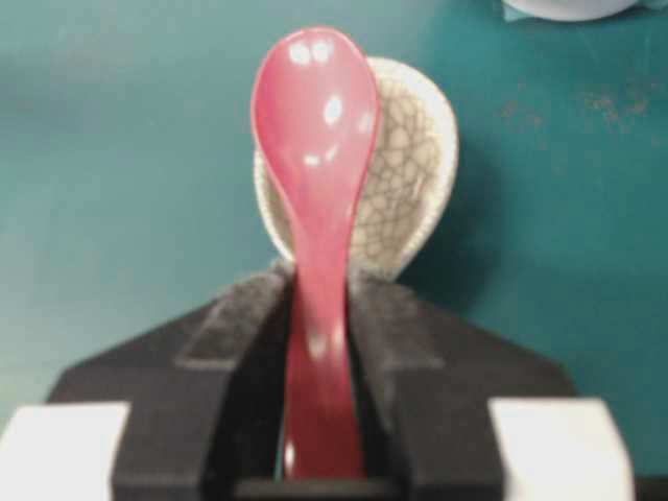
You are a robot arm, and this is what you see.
Query: If you measured straight from pixel column 244, row 111 to pixel column 189, row 170 with a ruler, what would you get?
Result: Around 1.3 in, point to point.
Query: Pixel column 375, row 257 is how far from the camera?
Result: About 8.3 in.
Query: Work out how far pixel column 486, row 182 is from pixel column 228, row 68.
Result: Just about 4.8 in.
Query: Could you estimate how far pixel column 244, row 111 is from the camera?
Result: Its depth is about 10.6 in.
Query: Range to pixel column 189, row 170?
Result: Looks like 10.1 in.
Query: How far is it from pixel column 597, row 117 over to pixel column 375, row 257?
Result: Estimated: 3.9 in.
Query: Am I right that pixel column 228, row 68 is closer to the camera than pixel column 486, row 182, or not?
Result: nope
